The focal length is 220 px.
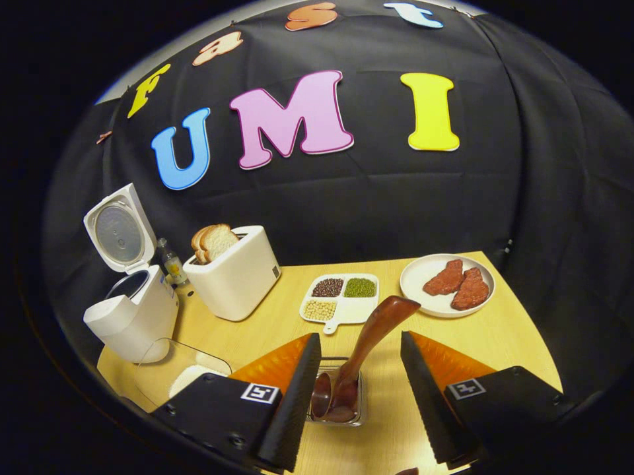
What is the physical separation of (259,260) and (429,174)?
52.8cm

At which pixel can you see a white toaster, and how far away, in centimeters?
(237, 276), 41.9 centimeters

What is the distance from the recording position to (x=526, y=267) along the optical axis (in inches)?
17.96

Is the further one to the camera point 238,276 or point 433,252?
point 433,252

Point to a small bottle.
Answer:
(172, 264)

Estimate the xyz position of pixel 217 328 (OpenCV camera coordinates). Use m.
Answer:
(-0.243, 0.233, 0.409)

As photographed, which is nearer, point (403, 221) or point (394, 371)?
point (394, 371)

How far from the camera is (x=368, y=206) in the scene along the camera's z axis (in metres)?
0.60

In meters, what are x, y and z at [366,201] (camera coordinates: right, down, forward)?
(0.140, -0.119, 0.591)

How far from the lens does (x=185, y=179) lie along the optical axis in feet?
2.14

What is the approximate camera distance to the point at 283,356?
10.9 centimetres

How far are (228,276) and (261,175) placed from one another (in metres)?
0.38

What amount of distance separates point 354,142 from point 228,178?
1.392 ft

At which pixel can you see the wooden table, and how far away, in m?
(501,344), 0.198 m

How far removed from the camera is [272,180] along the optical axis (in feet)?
2.04

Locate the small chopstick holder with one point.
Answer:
(335,402)

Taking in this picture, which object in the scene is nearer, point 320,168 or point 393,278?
point 393,278

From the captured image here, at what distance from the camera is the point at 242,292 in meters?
0.42

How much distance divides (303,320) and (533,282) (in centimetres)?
76.5

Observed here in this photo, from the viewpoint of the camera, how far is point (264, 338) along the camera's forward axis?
0.37 meters

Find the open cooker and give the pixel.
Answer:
(131, 317)

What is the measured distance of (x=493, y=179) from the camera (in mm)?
465

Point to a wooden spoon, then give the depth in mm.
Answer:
(372, 336), 159 mm
